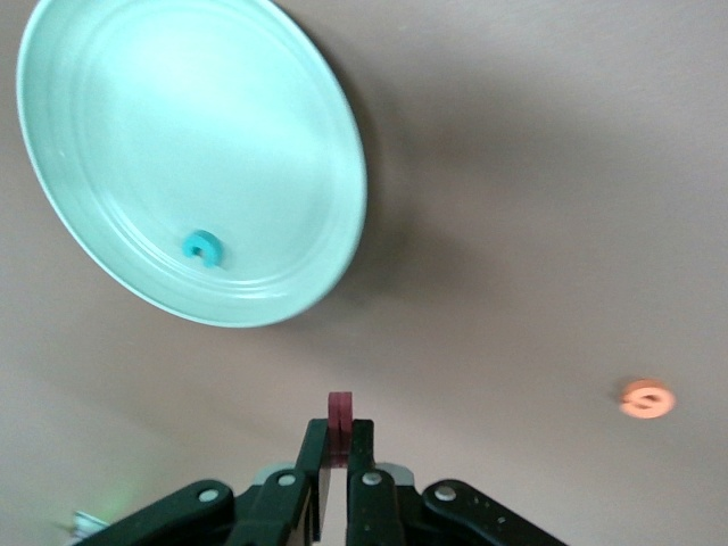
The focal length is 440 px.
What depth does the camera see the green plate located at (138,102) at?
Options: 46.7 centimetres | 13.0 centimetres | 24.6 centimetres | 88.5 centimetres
24.6 centimetres

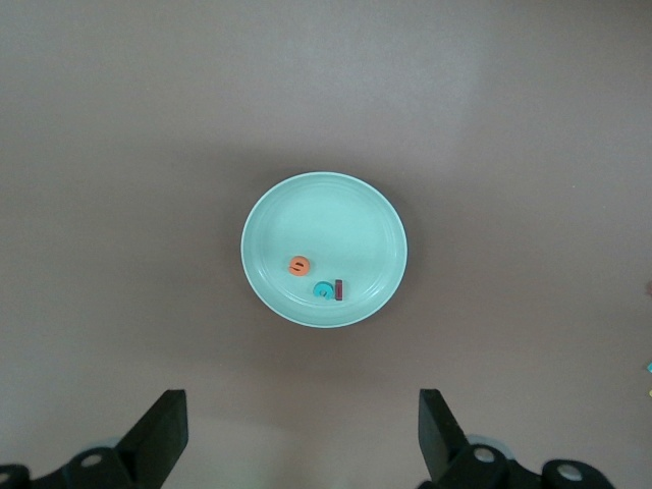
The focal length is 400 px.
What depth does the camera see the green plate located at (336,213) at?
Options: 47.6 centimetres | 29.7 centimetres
47.6 centimetres

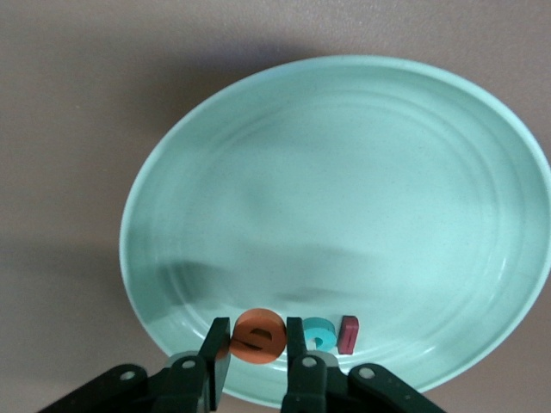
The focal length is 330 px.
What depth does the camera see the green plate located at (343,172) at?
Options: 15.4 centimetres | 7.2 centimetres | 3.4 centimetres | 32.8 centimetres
15.4 centimetres

